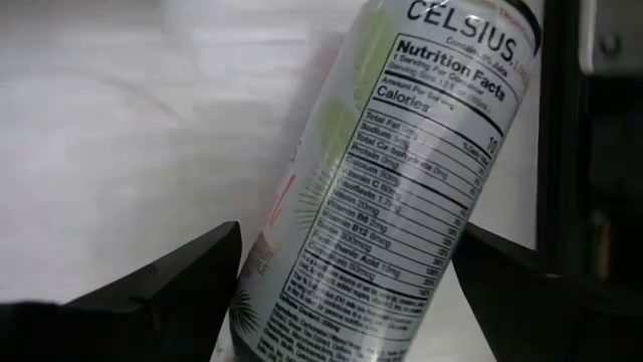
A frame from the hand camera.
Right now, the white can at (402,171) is 4.4 centimetres from the gripper tips.
